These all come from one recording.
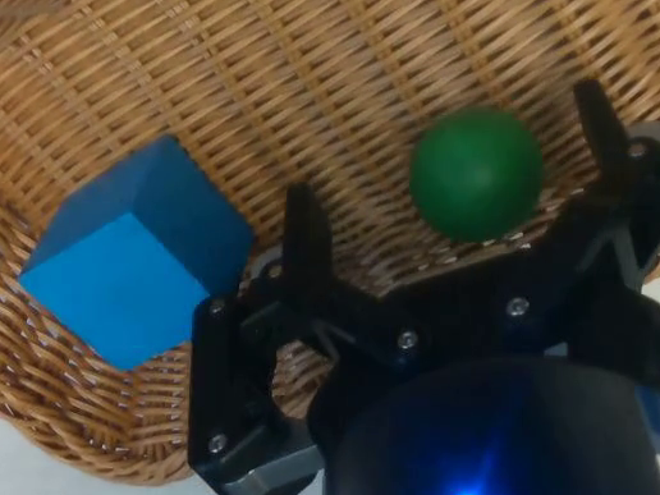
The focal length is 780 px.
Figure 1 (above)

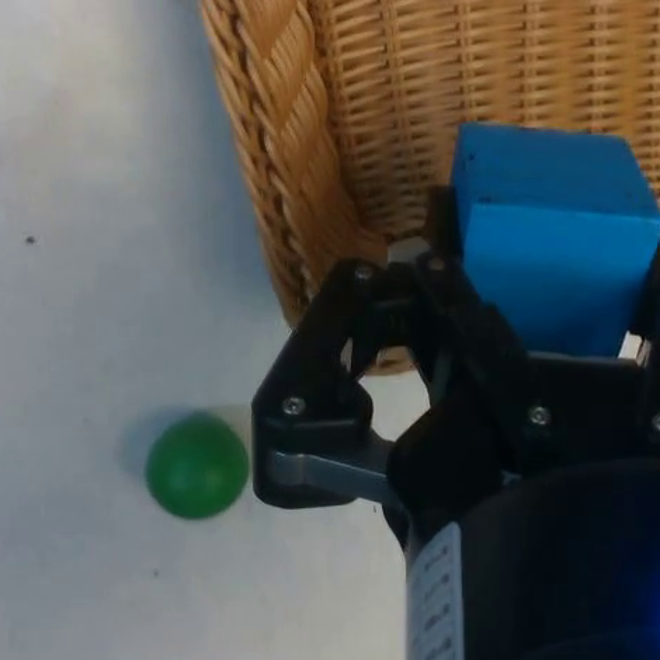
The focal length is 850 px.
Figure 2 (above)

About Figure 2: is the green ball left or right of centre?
left
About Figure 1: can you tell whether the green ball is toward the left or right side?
right
